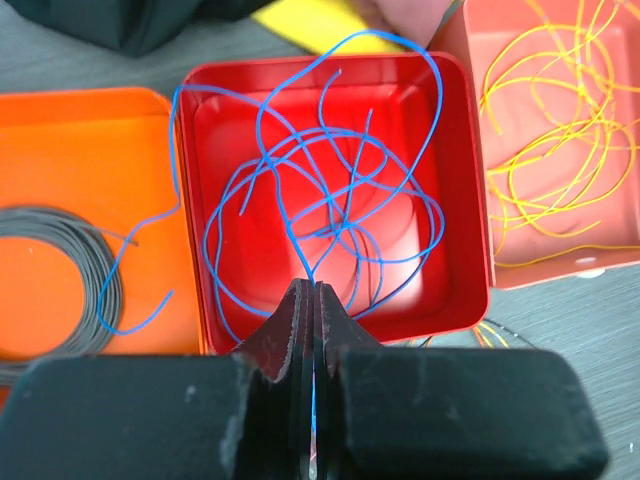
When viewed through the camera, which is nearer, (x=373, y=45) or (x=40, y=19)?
(x=40, y=19)

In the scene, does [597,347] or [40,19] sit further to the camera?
[597,347]

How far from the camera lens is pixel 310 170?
0.295 metres

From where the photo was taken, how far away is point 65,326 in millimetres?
271

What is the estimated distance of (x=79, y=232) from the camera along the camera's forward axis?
0.876 feet

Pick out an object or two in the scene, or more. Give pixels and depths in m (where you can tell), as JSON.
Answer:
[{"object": "red tray", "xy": [474, 200], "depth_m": 0.264}, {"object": "blue cable", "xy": [345, 235]}]

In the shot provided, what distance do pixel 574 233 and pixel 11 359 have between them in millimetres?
438

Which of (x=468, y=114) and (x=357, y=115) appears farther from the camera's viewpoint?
(x=357, y=115)

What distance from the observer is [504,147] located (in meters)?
0.319

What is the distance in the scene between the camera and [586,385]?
13.24 inches

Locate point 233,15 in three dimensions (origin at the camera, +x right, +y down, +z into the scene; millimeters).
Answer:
(-56, -144, 247)

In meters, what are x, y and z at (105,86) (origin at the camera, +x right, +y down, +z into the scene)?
(-0.152, -0.110, 0.274)

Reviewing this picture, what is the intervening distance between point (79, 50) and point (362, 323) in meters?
0.281

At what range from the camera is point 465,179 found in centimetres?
27.1

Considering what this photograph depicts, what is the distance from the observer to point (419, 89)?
302 millimetres

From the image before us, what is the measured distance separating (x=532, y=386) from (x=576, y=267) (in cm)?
29.2

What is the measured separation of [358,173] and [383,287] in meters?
0.090

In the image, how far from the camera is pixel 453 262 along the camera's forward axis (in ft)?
0.991
